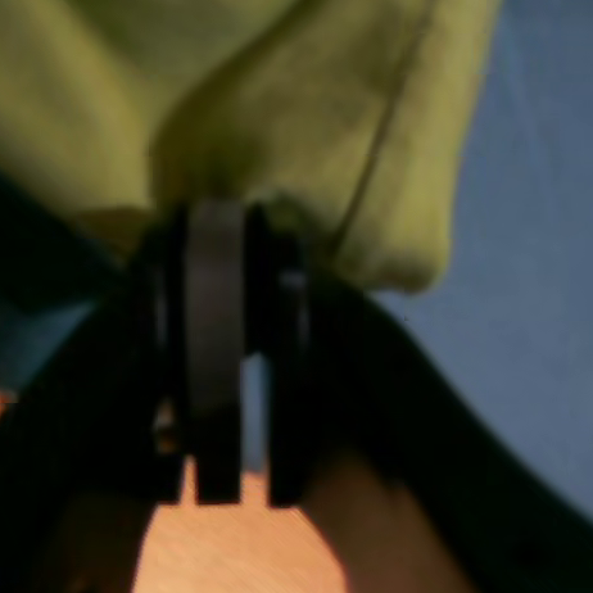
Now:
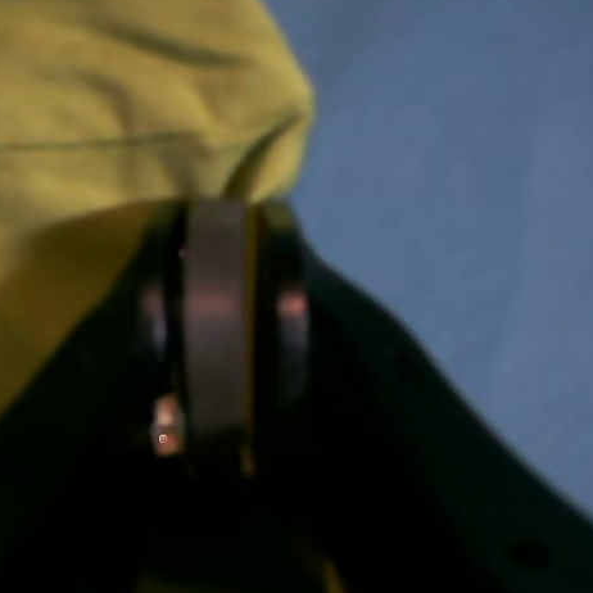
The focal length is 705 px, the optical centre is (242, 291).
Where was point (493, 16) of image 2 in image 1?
out of view
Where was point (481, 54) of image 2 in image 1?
out of view
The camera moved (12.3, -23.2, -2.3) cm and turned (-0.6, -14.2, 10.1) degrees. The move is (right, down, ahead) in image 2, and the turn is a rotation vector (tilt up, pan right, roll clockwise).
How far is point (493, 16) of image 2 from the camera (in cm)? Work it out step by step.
In image 1: out of view, so can't triangulate
Depth by eye ≈ 10.0 cm
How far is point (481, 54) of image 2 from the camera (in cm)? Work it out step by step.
In image 1: out of view, so can't triangulate
Depth by eye ≈ 10.2 cm
